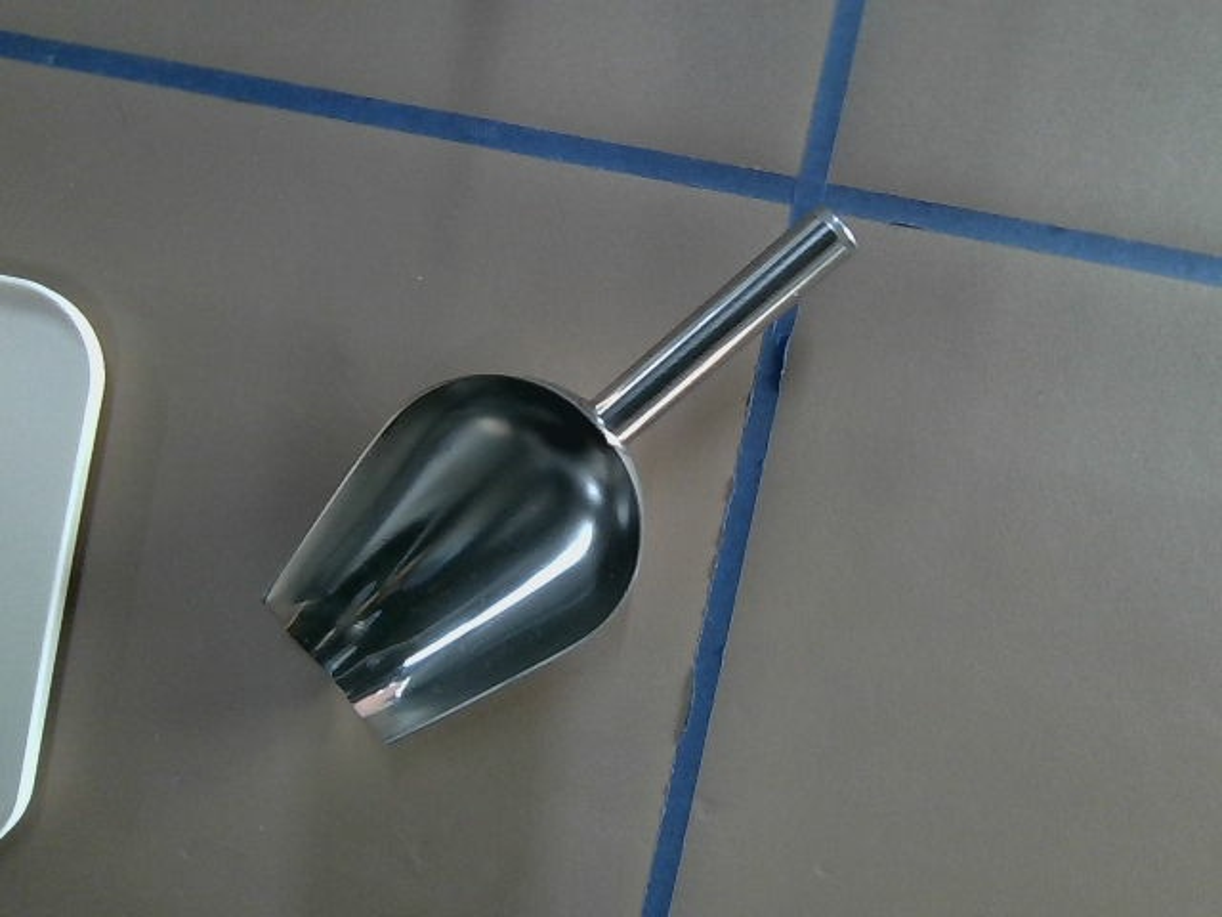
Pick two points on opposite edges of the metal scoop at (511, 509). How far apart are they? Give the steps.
True span ≈ 23.8 cm
Opposite edges: (319, 663), (853, 236)
Apparent span = sqrt((853 - 319)^2 + (663 - 236)^2) = 684 px
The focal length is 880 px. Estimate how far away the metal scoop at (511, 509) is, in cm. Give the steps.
Depth = focal length * true span / apparent span = 880 * 23.8 / 684 = 30.6 cm
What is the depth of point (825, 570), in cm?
32.5
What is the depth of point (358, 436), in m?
0.333
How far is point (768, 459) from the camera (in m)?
0.324
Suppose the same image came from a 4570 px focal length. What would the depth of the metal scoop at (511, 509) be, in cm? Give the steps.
Depth = focal length * true span / apparent span = 4570 * 23.8 / 684 = 159.0 cm
